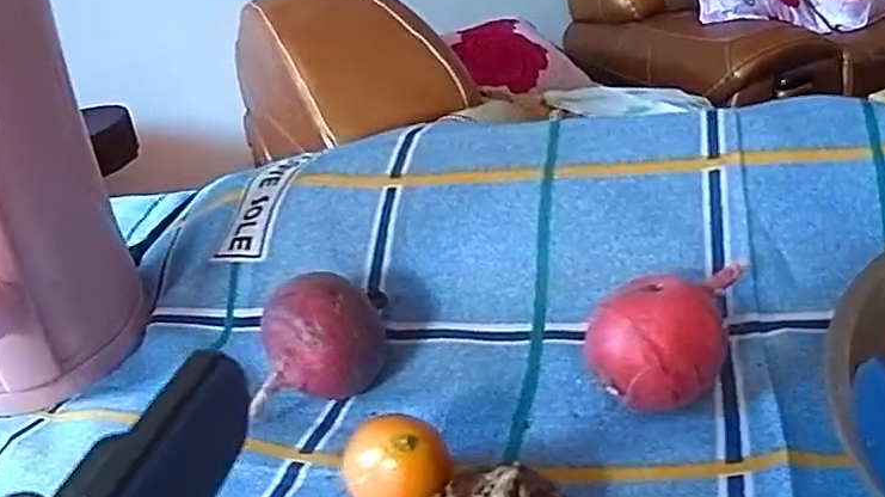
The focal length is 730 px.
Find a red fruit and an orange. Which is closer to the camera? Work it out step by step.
Red fruit: pixel (658, 337), depth: about 23.6 cm
Orange: pixel (392, 461), depth: about 20.3 cm
Comparison: 20.3 < 23.6
Closer: orange
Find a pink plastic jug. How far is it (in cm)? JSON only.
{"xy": [14, 268], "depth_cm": 26.4}
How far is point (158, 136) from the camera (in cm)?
217.2
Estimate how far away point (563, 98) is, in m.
1.686
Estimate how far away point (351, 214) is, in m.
0.354
